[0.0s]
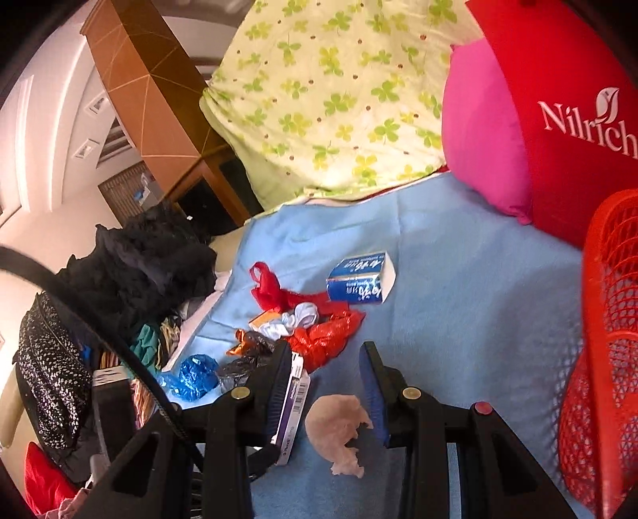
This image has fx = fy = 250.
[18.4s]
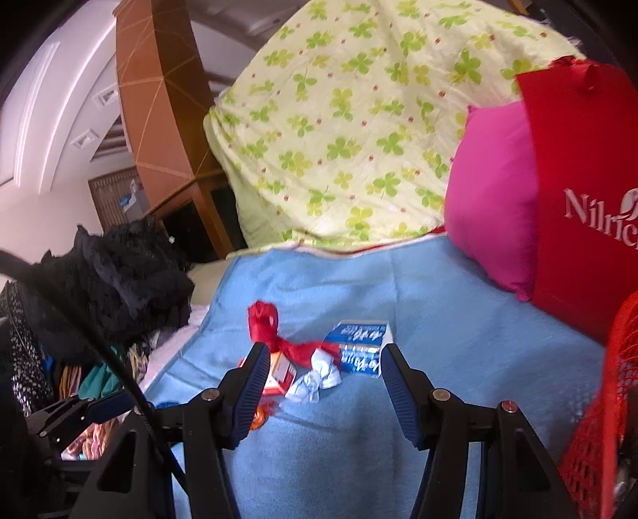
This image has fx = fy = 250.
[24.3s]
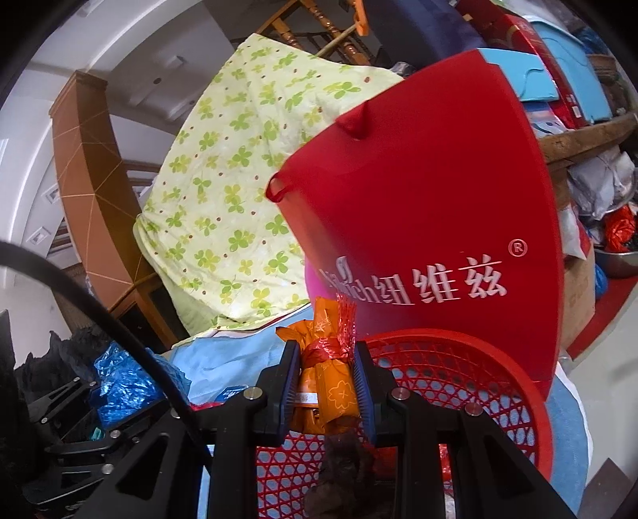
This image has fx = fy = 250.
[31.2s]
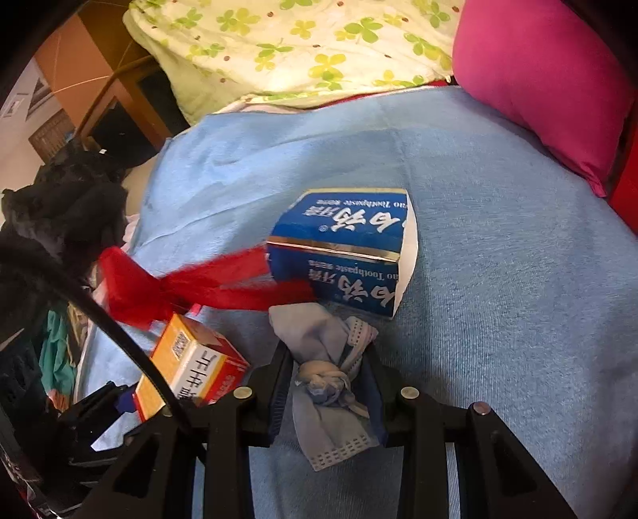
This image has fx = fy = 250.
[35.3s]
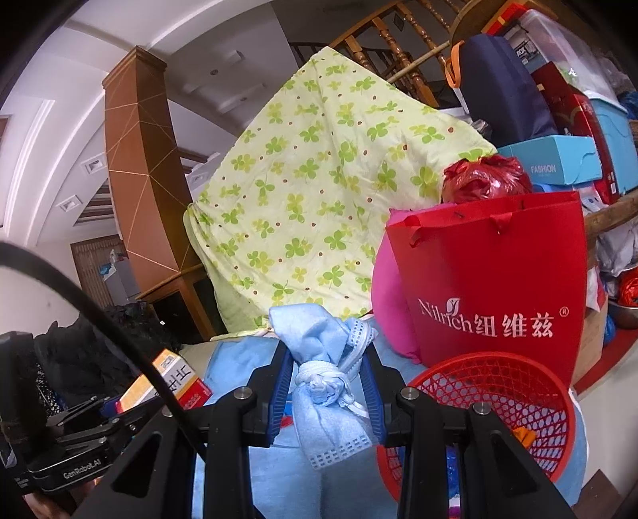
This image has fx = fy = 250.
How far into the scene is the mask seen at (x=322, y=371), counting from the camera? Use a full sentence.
Looking through the camera, the mask seen at (x=322, y=371) is about 98 millimeters away.

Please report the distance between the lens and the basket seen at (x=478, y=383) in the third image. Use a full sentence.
From where the picture was taken, the basket seen at (x=478, y=383) in the third image is about 161 millimeters away.

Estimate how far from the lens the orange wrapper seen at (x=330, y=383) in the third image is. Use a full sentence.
From where the picture was taken, the orange wrapper seen at (x=330, y=383) in the third image is about 95 millimeters away.

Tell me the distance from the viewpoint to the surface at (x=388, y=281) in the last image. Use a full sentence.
The surface at (x=388, y=281) in the last image appears at a camera distance of 607 millimeters.

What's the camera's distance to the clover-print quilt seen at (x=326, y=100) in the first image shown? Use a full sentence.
Seen from the camera, the clover-print quilt seen at (x=326, y=100) in the first image shown lies at a depth of 763 millimeters.

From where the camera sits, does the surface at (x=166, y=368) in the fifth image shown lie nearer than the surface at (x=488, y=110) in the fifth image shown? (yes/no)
Yes

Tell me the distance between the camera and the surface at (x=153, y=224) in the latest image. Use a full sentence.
The surface at (x=153, y=224) in the latest image appears at a camera distance of 1051 millimeters.

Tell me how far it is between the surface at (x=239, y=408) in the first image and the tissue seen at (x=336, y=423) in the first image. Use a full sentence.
The 3D distance between the surface at (x=239, y=408) in the first image and the tissue seen at (x=336, y=423) in the first image comes to 134 millimeters.

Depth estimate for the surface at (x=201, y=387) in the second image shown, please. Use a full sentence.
The camera's distance to the surface at (x=201, y=387) in the second image shown comes out to 380 millimeters.

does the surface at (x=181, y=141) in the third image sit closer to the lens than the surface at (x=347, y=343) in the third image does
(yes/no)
No

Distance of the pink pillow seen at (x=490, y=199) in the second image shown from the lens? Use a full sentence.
Relative to the camera, the pink pillow seen at (x=490, y=199) in the second image shown sits at a depth of 319 millimeters.

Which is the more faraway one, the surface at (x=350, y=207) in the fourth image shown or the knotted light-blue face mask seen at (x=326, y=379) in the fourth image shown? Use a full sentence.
Of the surface at (x=350, y=207) in the fourth image shown and the knotted light-blue face mask seen at (x=326, y=379) in the fourth image shown, the one sitting further away is the surface at (x=350, y=207) in the fourth image shown.

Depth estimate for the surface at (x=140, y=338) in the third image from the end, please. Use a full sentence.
The surface at (x=140, y=338) in the third image from the end is at a depth of 1064 millimeters.

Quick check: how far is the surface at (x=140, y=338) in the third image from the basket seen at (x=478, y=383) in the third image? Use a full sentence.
The straight-line distance between the surface at (x=140, y=338) in the third image and the basket seen at (x=478, y=383) in the third image is 1486 millimeters.

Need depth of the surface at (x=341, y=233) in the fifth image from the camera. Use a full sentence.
The depth of the surface at (x=341, y=233) in the fifth image is 1123 millimeters.

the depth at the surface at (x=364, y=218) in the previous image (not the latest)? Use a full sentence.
From where the picture was taken, the surface at (x=364, y=218) in the previous image (not the latest) is about 134 millimeters away.

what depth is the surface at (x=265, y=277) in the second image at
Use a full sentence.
Along the camera's viewing axis, the surface at (x=265, y=277) in the second image is 665 millimeters out.

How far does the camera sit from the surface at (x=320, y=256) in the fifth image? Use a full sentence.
Along the camera's viewing axis, the surface at (x=320, y=256) in the fifth image is 1154 millimeters out.

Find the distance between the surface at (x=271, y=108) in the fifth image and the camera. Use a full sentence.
The surface at (x=271, y=108) in the fifth image appears at a camera distance of 1068 millimeters.

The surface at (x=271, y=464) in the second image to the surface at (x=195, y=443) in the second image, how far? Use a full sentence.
The distance of the surface at (x=271, y=464) in the second image from the surface at (x=195, y=443) in the second image is about 237 millimeters.

